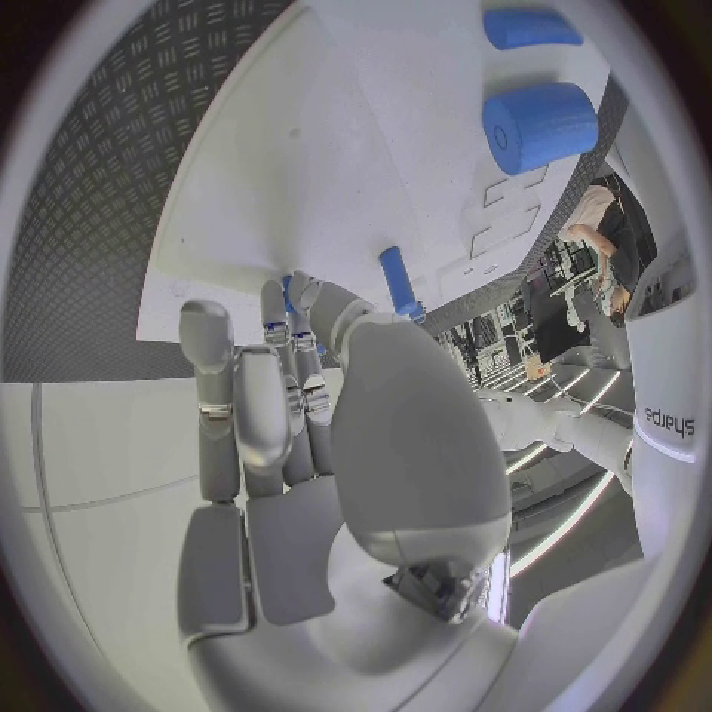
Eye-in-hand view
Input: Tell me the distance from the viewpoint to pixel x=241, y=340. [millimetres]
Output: 213 mm
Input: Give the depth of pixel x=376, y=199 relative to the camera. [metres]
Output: 0.109 m
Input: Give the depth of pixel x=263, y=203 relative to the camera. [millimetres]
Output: 85 mm
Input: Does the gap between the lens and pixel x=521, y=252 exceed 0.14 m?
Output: Yes
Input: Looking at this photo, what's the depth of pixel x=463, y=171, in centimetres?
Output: 9.4 cm
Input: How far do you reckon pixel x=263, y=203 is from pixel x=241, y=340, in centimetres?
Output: 16.1 cm
